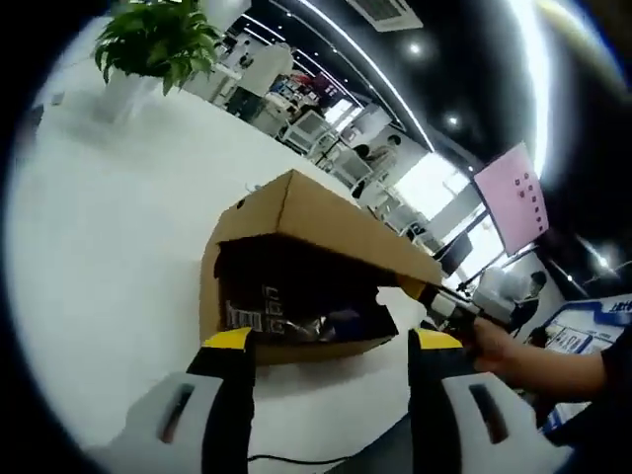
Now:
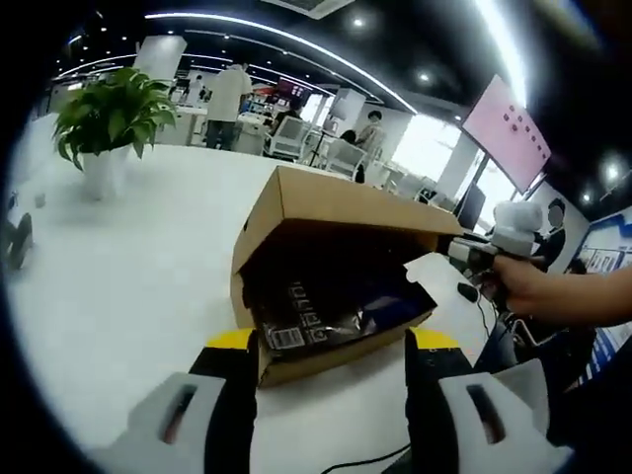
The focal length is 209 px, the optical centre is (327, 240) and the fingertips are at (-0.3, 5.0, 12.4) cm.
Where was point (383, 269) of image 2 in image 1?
[358, 282]
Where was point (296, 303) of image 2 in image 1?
[265, 289]
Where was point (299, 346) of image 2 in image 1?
[256, 331]
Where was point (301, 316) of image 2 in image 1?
[266, 303]
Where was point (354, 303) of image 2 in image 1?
[320, 308]
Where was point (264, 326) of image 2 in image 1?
[227, 302]
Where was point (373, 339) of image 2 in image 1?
[329, 347]
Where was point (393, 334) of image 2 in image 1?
[349, 348]
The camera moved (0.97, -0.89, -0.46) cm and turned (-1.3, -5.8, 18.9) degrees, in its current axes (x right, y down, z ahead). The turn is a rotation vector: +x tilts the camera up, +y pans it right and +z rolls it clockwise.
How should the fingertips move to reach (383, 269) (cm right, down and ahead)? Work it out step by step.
Match in image 1: (358, 282)
Lens distortion: small
Corrected for the turn = (358, 282) rotated by (1.3, 5.8, -18.9) degrees = (391, 262)
Shift in x = 391 − 383 = 8 px, too small to triangulate
Depth by eye ≈ 35.8 cm
Right of the camera ≈ 10.0 cm
Down from the camera ≈ 5.0 cm
Offset = (right, down, depth) − fingertips = (10.0, 5.0, 35.8) − (-0.3, 5.0, 12.4) = (10.3, 0.0, 23.4) cm
Would closing now pinch that exact spot? no
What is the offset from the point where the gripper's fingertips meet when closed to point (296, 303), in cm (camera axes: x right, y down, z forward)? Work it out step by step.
Match in image 1: (265, 289)
Lens distortion: small
Corrected for the turn = (265, 289) rotated by (1.3, 5.8, -18.9) degrees = (305, 297)
Shift in x = 305 − 296 = 9 px, too small to triangulate
Depth by eye ≈ 24.0 cm
Right of the camera ≈ -3.7 cm
Down from the camera ≈ 7.5 cm
Offset = (right, down, depth) − fingertips = (-3.7, 7.5, 24.0) − (-0.3, 5.0, 12.4) = (-3.4, 2.5, 11.6) cm
Would closing now pinch that exact spot? no
